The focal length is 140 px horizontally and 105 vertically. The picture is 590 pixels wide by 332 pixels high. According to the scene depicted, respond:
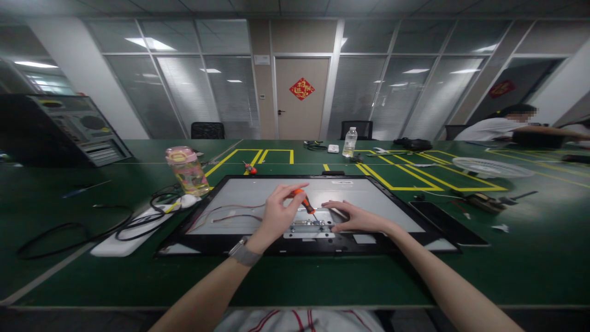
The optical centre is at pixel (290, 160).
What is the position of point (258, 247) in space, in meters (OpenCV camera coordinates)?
(-0.052, 0.188, 0.230)

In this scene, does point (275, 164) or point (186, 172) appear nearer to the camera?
point (186, 172)

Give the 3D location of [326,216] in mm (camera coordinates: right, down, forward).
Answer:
(90, 189, 360)

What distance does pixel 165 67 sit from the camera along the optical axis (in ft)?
8.014

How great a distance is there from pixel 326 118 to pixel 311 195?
2989 mm

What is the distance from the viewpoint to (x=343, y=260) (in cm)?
27.2

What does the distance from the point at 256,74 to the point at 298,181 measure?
9.707ft

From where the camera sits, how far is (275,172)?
25.53 inches

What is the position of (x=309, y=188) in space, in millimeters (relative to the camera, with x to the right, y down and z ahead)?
(69, 140, 523)

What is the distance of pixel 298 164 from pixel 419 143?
93.2 cm

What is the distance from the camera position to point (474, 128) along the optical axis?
158.2cm

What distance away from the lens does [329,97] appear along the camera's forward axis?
9.067ft

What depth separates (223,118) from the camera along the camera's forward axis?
6.832m

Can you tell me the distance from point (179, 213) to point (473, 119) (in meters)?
6.555

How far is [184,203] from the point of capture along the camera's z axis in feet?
1.372

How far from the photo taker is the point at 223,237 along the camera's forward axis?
31.4 centimetres

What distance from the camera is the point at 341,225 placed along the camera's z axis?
32.5 cm

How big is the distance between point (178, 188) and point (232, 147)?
0.625 meters

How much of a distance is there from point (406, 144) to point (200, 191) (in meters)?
1.309
